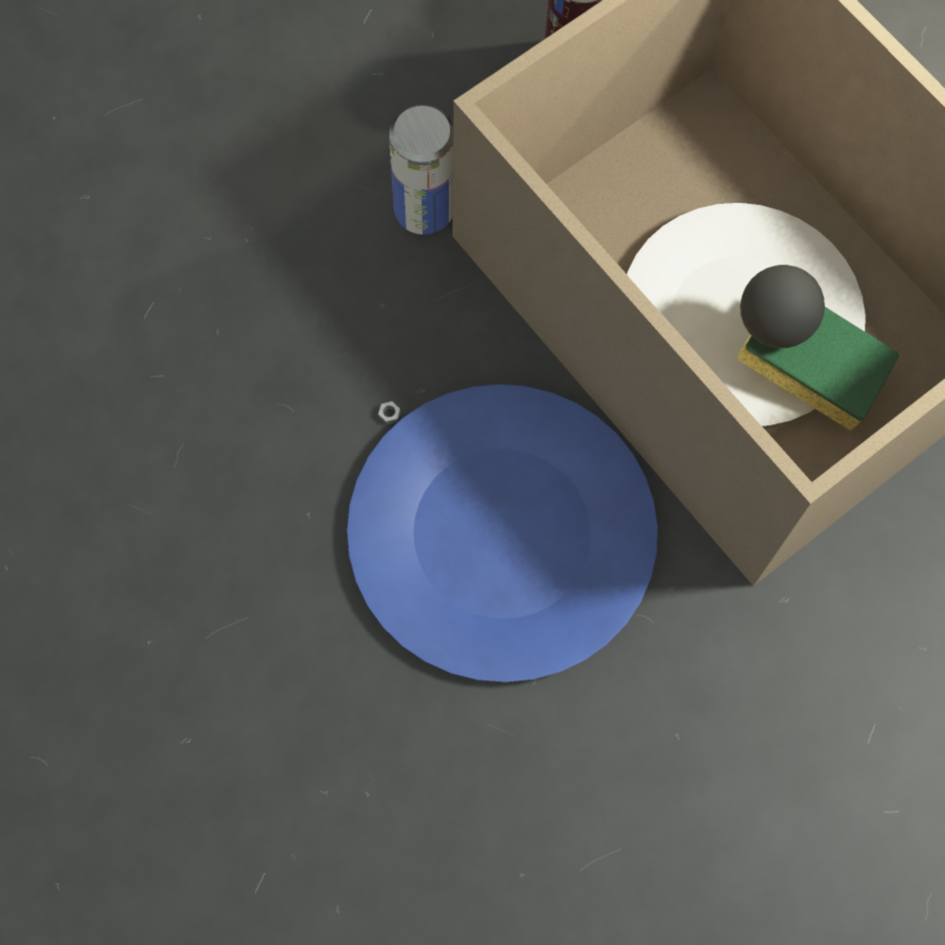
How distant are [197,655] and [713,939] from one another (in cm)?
45.8

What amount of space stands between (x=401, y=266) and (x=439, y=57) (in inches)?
8.42

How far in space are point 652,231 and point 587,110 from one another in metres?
0.126

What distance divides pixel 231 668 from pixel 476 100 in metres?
0.483

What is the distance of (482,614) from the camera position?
1.309m

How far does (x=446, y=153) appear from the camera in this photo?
4.276 feet

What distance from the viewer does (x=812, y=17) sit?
1292mm

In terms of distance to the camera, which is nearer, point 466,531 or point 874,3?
point 466,531

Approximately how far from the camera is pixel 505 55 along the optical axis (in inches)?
58.37

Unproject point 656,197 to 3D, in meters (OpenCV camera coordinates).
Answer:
(0.162, -0.243, 1.435)

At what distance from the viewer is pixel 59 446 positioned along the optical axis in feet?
4.442

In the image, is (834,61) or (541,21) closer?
(834,61)

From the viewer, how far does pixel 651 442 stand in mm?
1317

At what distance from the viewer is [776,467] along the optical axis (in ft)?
3.698

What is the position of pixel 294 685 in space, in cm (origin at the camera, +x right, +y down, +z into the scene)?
(-14.2, 16.9, 129.2)

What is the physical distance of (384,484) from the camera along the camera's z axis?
4.380 ft
